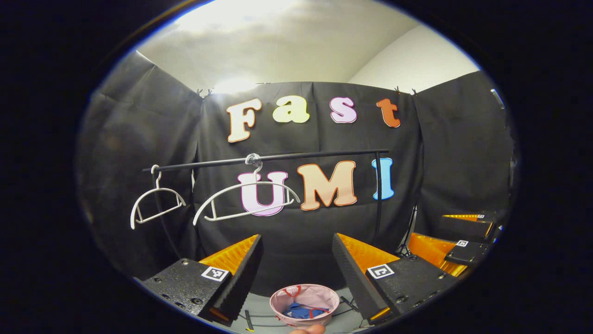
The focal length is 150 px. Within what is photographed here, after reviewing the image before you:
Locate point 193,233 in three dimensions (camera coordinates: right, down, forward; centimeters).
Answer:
(-69.5, 49.7, 72.4)

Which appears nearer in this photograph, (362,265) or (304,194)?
(362,265)

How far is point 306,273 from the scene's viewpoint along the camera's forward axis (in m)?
0.740

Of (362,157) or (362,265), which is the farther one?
(362,157)

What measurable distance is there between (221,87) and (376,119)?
4.286 feet

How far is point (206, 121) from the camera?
86.7cm

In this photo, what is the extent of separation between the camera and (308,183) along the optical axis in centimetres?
80.6

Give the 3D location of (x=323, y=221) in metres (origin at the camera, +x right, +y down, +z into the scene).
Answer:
(0.155, 0.354, 0.810)

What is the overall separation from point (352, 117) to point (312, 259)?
1.075 meters

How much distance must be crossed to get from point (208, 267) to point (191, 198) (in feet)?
3.223

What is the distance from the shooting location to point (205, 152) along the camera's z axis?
0.837 meters

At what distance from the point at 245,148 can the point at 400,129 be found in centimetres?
105.5

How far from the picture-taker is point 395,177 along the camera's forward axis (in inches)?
30.47

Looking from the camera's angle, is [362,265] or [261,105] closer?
[362,265]

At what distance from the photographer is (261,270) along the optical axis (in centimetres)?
75.6

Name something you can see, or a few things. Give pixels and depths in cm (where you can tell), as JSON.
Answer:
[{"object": "black rail", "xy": [278, 157], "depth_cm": 40.1}, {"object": "pale ceiling", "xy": [278, 41]}, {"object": "pink laundry hamper", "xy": [278, 304]}, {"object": "blue clothes", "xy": [301, 311]}, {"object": "black upright post", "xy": [379, 194]}, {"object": "black cloth wall", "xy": [458, 152]}]

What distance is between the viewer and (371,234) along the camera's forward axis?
2.361 feet

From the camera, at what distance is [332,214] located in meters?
0.813
